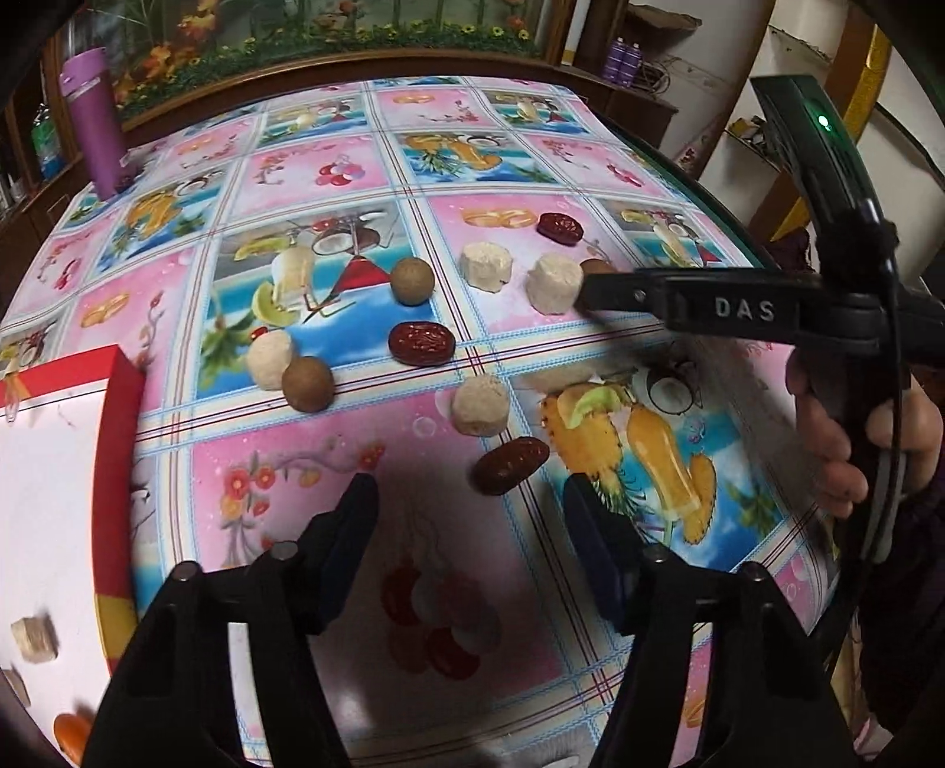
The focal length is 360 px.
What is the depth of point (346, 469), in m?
0.128
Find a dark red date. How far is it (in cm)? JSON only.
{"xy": [424, 345], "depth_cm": 14.4}
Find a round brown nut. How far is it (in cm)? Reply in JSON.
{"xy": [306, 380], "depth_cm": 12.4}
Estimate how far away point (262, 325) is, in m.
0.156
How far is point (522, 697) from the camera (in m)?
0.091
